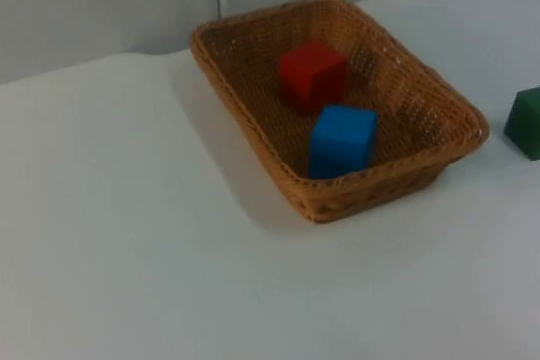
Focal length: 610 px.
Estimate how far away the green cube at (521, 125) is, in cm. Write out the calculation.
True span ≈ 5.8 cm
Opposite edges: (521, 91), (521, 152)
Span in the image = 152 - 91 = 61 px
Depth = focal length × true span / span in the image = 610 × 5.8 / 61 = 58.0 cm
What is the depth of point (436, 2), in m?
0.810
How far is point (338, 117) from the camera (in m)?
0.550
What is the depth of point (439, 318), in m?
0.477
